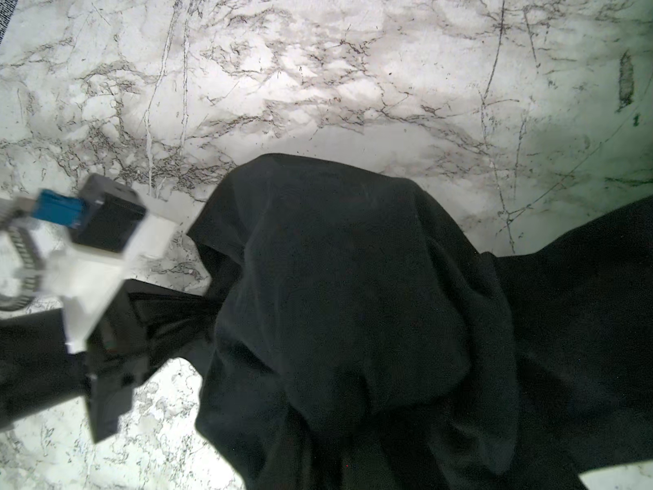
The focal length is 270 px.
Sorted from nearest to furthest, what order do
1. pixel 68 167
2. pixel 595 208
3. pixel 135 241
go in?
pixel 135 241, pixel 595 208, pixel 68 167

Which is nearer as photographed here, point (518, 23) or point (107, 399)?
point (107, 399)

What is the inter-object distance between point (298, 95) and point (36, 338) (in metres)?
0.270

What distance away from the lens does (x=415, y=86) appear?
253mm

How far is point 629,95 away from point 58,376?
441 millimetres

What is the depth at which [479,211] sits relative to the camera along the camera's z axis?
0.740 feet

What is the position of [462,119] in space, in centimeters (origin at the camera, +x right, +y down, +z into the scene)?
(12.0, -10.3, 23.8)

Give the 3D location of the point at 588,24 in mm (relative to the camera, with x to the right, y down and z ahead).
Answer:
(221, -173, 224)

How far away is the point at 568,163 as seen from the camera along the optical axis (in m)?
0.214

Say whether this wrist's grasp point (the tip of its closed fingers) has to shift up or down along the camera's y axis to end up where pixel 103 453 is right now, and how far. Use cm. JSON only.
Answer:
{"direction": "down", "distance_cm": 14.8}

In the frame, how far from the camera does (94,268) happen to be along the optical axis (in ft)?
0.501

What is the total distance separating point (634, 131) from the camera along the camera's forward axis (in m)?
0.206

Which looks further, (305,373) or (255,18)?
(255,18)

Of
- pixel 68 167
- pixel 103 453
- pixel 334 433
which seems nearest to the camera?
pixel 334 433

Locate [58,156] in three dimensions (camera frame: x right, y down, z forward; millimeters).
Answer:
(-352, -109, 361)

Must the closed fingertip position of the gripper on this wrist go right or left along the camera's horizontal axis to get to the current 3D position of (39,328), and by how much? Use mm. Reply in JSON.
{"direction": "left", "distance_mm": 177}

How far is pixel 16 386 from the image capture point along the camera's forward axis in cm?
15.6

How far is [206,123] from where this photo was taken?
1.008 feet

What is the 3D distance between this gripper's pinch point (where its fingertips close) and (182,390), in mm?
239

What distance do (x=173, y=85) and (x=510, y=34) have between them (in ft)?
1.180

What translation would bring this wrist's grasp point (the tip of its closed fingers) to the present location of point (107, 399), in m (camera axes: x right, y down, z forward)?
(-0.136, 0.040, 0.075)

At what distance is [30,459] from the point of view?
307 mm

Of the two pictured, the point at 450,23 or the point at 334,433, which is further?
the point at 450,23

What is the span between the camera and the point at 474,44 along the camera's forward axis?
24.5cm

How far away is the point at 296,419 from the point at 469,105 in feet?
0.869

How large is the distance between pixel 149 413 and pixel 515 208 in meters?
0.379
